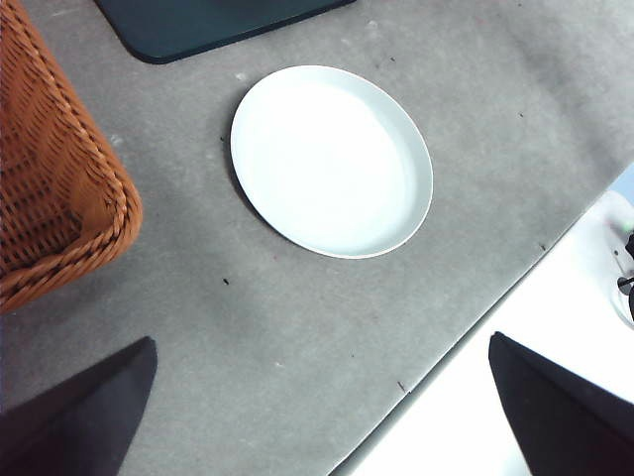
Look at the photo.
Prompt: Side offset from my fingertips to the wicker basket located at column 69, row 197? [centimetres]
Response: left: 17.2

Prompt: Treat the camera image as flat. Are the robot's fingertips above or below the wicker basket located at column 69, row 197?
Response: below

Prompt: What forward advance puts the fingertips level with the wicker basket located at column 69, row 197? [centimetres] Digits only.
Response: 18.9

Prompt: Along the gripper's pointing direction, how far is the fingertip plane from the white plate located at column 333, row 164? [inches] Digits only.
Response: 11.7

